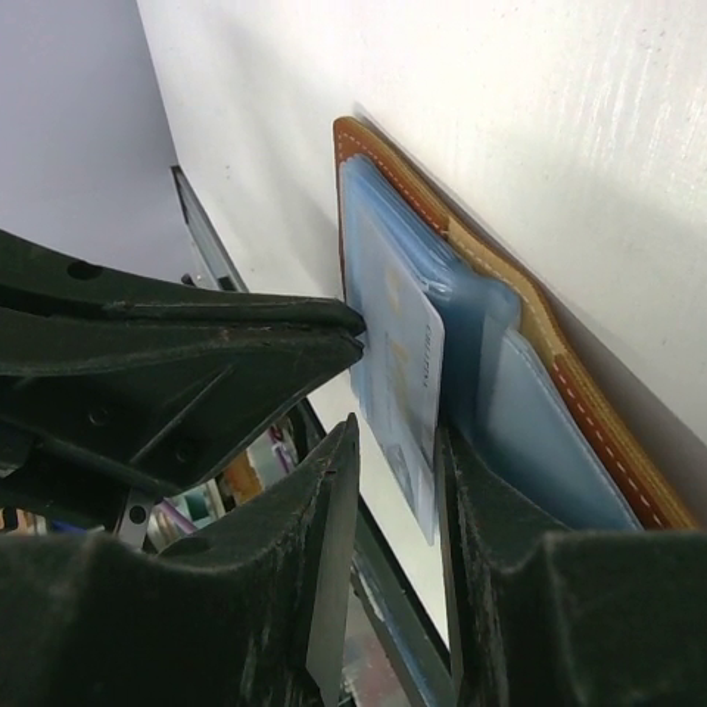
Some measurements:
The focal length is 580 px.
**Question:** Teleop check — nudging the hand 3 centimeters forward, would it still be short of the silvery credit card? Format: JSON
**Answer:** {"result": false}

